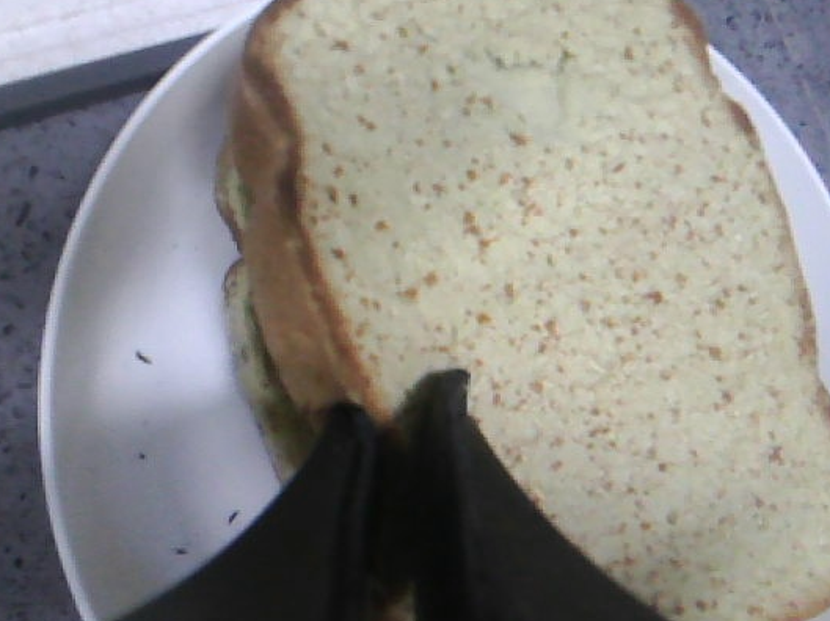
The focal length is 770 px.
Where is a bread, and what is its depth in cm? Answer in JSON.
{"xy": [565, 236], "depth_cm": 13.5}
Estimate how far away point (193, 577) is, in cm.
7.3
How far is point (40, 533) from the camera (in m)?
0.14
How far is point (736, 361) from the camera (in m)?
0.14
